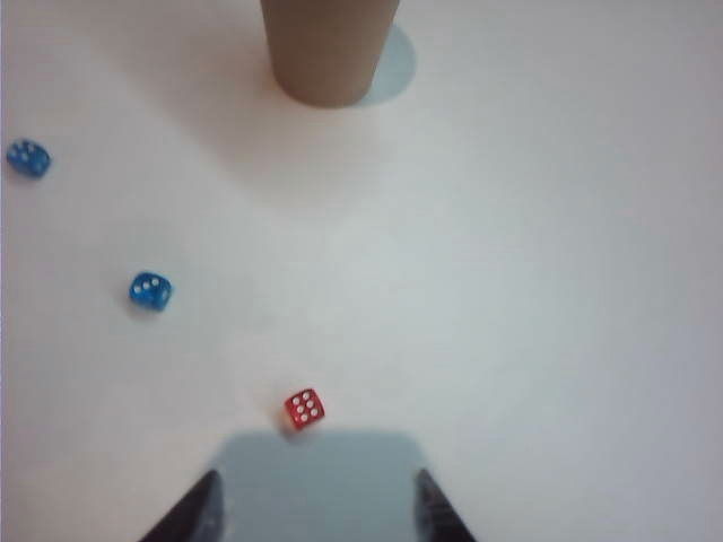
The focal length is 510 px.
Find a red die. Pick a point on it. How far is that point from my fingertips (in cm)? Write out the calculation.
Where the fingertips would meet: at (319, 469), depth ≈ 9.6 cm
Red die: at (302, 409), depth ≈ 18.5 cm
Forward = object depth - fingertip depth = 18.5 - 9.6 = 8.9 cm
Right of the fingertips ≈ -1.5 cm
Down from the fingertips ≈ 1.3 cm
Distance = √(forward² + right² + down²) = √(8.9² + (-1.5)² + 1.3²) = 9.1 cm
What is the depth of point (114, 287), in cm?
20.5
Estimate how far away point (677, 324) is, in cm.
23.7
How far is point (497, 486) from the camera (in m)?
0.19
